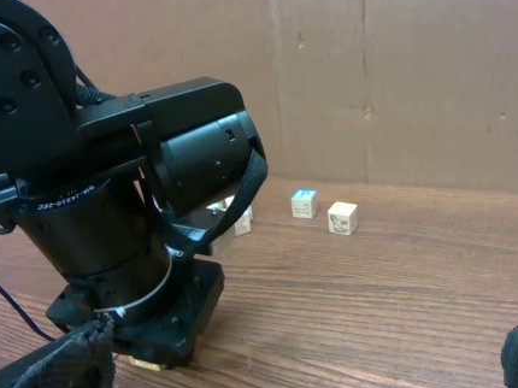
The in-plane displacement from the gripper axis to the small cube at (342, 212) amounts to 1 inch right and 6 inches down.
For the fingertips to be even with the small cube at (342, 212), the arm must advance 15 inches.
